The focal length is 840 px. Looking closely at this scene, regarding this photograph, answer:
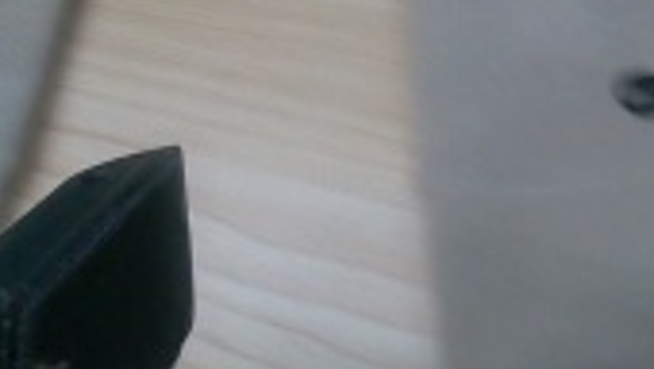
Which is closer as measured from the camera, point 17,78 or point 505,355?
point 505,355

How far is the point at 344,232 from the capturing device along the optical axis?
211 mm

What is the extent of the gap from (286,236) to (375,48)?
6.7 centimetres

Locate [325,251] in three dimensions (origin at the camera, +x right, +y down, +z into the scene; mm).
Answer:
(0, 16, 209)

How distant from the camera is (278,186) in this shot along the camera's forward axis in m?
0.223

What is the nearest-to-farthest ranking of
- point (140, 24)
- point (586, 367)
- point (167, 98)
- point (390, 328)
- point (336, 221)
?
1. point (586, 367)
2. point (390, 328)
3. point (336, 221)
4. point (167, 98)
5. point (140, 24)

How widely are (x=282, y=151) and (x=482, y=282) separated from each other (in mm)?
70

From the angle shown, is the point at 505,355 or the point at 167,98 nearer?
the point at 505,355

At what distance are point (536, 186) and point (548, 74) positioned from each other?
0.034 metres

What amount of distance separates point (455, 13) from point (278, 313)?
0.307 feet

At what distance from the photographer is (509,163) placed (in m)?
0.197

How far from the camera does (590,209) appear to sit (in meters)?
0.185

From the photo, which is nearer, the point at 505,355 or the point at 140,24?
the point at 505,355

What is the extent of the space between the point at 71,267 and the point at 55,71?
0.207 metres

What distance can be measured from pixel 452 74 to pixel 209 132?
0.230ft

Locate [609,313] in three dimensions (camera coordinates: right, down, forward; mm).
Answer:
(59, 27, 170)

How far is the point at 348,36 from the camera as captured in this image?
25.1cm

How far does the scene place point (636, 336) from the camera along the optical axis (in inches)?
6.52

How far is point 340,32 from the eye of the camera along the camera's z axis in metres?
0.253

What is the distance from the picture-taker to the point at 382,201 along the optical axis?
0.701ft

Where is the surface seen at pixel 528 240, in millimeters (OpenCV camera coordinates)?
(46, 13, 185)

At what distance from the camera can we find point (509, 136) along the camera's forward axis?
20.0 centimetres

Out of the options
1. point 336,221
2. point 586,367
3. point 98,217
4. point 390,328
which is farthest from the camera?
point 336,221
